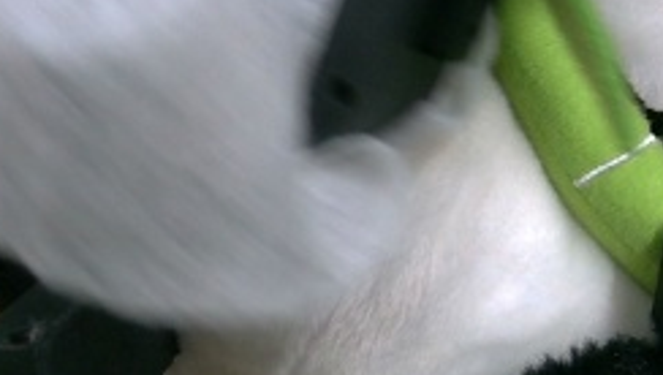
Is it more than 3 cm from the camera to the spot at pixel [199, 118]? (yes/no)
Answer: Yes.
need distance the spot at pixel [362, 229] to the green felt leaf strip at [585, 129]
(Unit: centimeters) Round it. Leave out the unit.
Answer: 4
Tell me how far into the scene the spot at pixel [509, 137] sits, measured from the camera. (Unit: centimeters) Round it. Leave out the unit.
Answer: 9
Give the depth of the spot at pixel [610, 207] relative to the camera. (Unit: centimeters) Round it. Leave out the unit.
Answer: 9
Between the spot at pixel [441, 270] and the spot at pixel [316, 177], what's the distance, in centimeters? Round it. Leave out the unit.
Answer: 3
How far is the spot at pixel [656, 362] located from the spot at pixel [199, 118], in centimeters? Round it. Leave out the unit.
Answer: 6
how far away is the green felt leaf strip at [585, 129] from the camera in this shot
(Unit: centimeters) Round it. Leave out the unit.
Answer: 9
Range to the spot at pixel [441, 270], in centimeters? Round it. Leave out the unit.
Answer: 9
